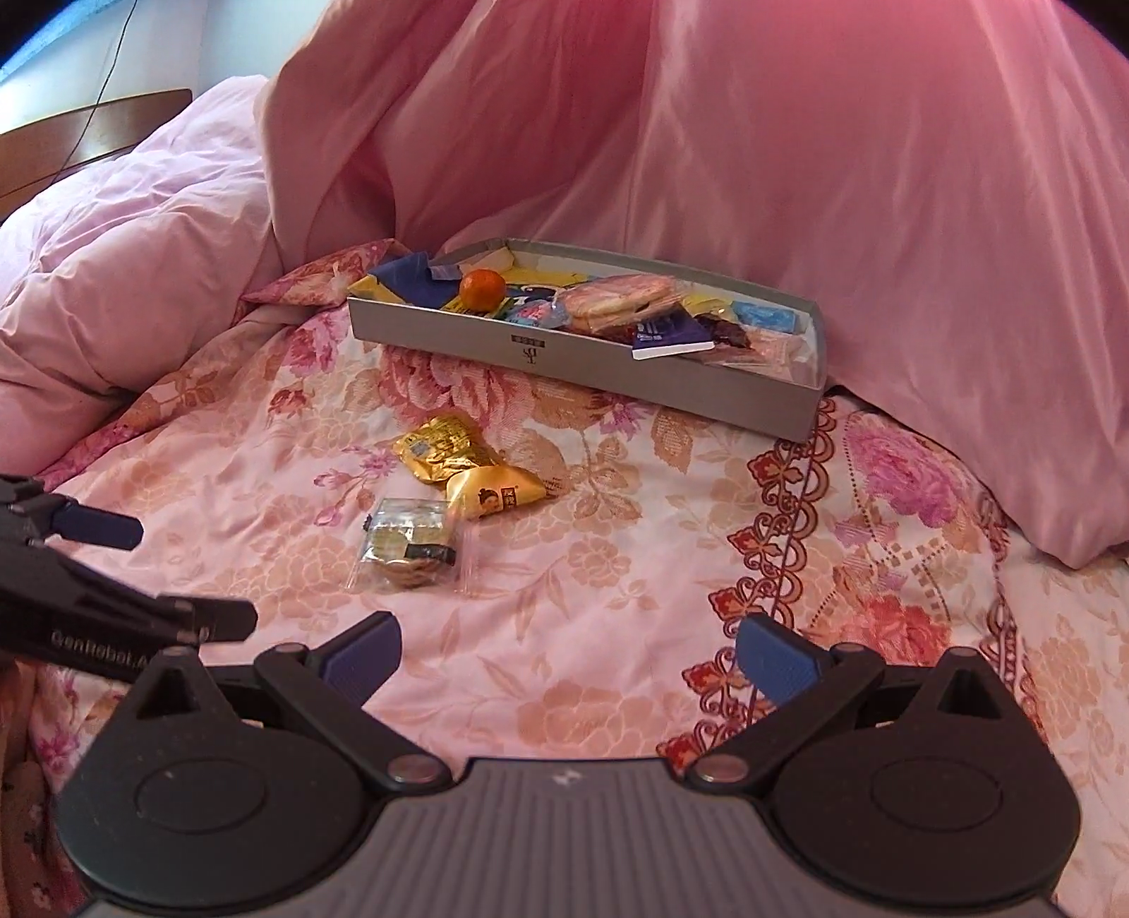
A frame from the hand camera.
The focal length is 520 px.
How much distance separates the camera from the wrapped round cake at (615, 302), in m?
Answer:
0.299 m.
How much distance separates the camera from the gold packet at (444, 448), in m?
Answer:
0.350 m.
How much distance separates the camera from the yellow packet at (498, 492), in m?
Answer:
0.320 m.
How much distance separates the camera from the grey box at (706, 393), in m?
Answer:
0.295 m.
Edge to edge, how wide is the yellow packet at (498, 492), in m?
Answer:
0.030 m.
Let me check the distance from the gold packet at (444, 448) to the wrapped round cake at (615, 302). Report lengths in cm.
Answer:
15.0 cm.
